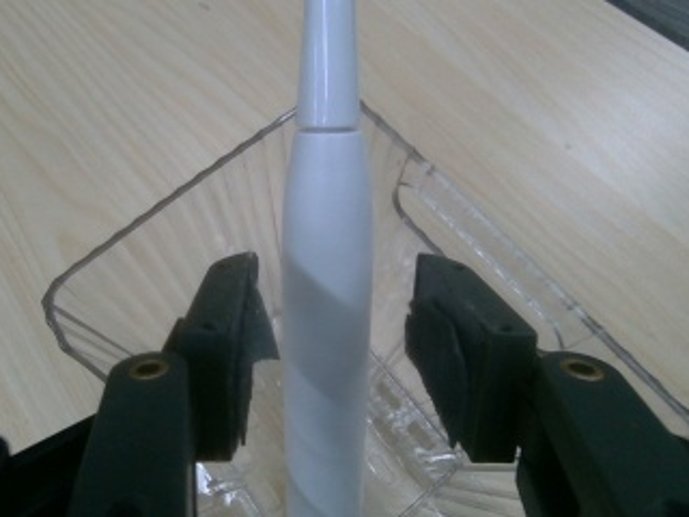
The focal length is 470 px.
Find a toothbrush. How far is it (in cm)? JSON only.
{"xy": [328, 188], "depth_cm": 10.8}
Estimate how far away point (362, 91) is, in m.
0.273
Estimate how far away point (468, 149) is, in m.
0.255
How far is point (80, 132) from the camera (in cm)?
26.4
